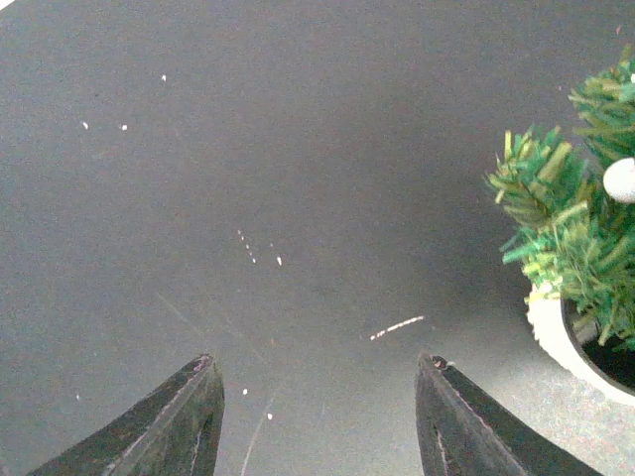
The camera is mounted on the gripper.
Are the camera and the spot at pixel 257,209 separated by more than 20 centimetres?
Yep.
What's the distance to the spot at pixel 475,356 from the camera position?
27.2 centimetres.
In this picture, how far from the camera is the spot at pixel 550,124?
29.5 centimetres.
please estimate depth for the spot at pixel 584,271
14.5 centimetres.
How far into the scene is the spot at pixel 449,150, counting from the camera?
30.3 centimetres.
how far is it the spot at pixel 475,356 to the spot at pixel 550,124
18.4 centimetres.
How far is the spot at pixel 560,19 from where the picture was taken?
31.0 centimetres.
